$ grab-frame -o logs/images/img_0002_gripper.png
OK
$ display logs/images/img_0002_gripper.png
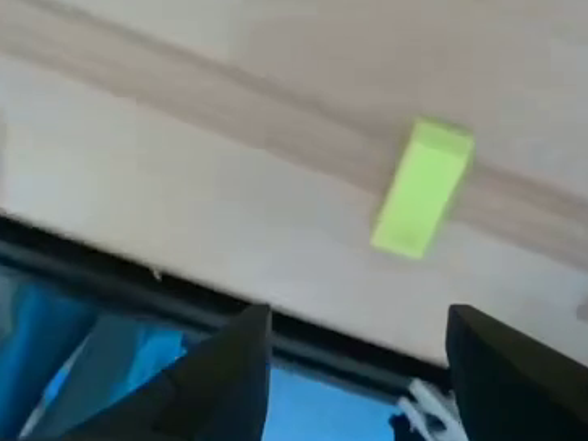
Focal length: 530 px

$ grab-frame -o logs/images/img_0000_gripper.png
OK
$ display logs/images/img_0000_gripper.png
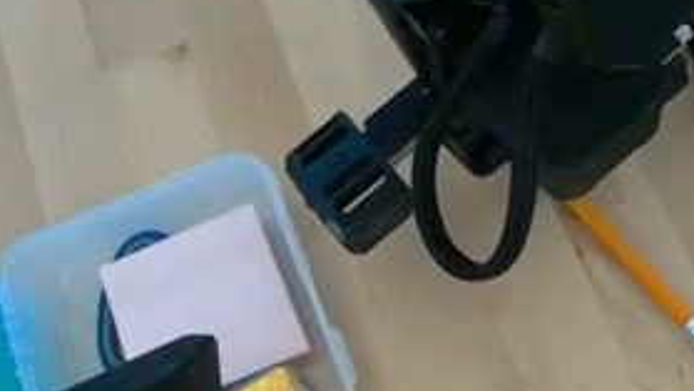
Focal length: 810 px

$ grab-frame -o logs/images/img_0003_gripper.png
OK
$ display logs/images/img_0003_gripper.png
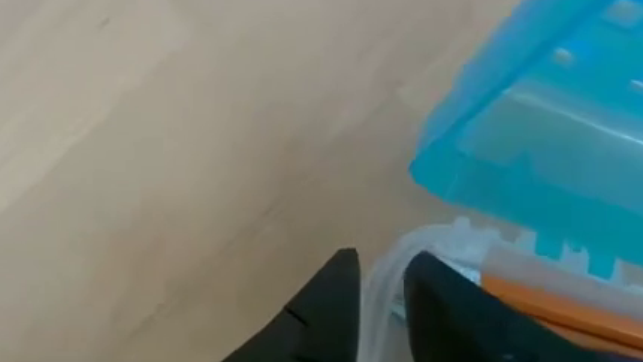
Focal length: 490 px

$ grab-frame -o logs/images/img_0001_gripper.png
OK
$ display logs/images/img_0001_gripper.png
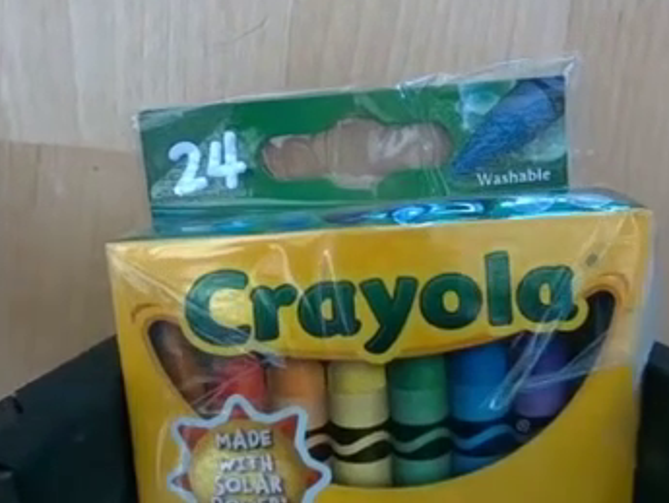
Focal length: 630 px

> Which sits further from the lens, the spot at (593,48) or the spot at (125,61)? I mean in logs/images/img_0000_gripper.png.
the spot at (125,61)
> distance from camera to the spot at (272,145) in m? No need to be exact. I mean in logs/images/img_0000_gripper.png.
0.41 meters
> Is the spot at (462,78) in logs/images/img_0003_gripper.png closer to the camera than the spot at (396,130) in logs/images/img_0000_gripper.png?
yes
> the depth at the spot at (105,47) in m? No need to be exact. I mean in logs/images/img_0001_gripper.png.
0.10 meters
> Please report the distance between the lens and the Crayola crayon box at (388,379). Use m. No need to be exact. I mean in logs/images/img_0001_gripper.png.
0.08 meters
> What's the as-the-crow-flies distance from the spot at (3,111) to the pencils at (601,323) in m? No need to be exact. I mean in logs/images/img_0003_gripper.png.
0.17 meters
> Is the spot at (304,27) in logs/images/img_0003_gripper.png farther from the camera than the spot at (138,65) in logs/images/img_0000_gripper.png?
no
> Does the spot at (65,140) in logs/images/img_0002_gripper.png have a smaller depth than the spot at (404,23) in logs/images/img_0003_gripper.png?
no
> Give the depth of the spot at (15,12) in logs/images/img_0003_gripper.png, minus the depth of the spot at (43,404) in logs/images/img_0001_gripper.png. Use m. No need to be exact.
0.05 meters
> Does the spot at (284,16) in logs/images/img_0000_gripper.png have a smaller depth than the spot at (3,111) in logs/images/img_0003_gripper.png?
no
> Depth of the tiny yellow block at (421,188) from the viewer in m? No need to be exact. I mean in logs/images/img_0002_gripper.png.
0.18 meters
